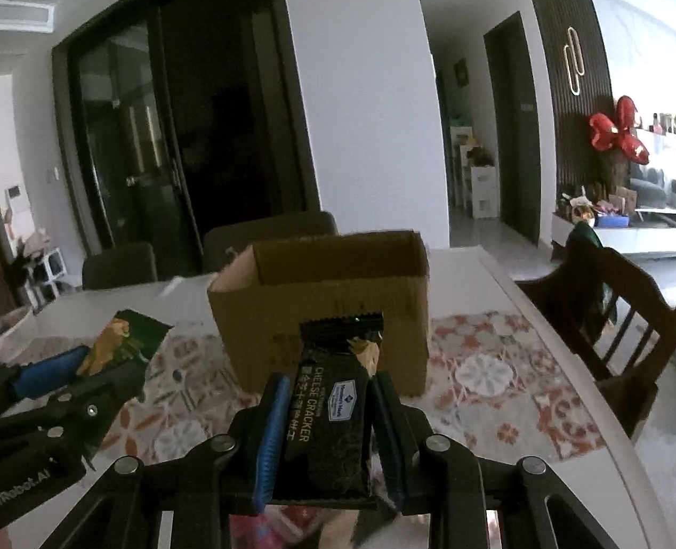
(1) What's the depth to the point at x=468, y=260 (mm)?
Solution: 668 millimetres, roughly.
(2) Using depth, how far is the dark cheese cracker packet at pixel x=332, y=405 from the point at x=468, y=260 (mm)?
Solution: Somewhere around 639 millimetres.
(3) How far from the camera would you say the point at x=578, y=297 is (mm)?
Solution: Maybe 561 millimetres.
